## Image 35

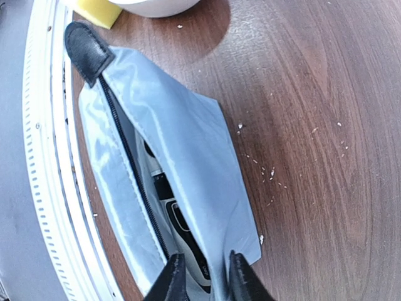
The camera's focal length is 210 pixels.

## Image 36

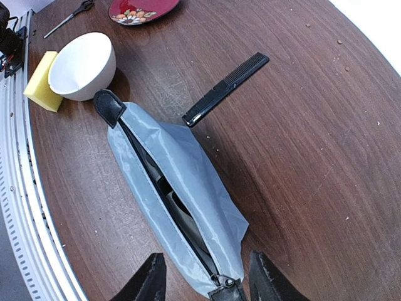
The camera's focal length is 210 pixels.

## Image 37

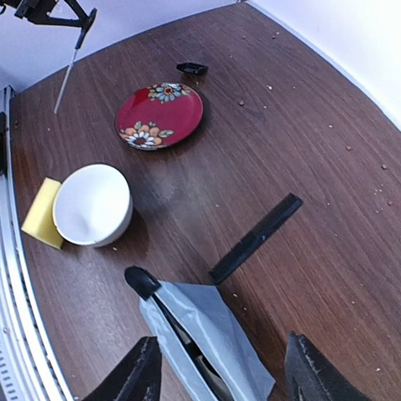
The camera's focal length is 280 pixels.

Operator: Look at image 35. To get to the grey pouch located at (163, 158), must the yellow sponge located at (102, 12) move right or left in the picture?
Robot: Right
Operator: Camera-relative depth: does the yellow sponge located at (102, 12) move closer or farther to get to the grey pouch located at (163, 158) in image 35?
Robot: Closer
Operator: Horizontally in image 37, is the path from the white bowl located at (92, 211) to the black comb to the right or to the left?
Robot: Right
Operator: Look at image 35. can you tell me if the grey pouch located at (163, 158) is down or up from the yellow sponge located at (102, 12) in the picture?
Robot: Down
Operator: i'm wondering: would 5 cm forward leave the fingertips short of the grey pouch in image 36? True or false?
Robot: True
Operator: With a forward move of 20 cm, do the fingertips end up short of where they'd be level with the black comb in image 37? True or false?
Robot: True
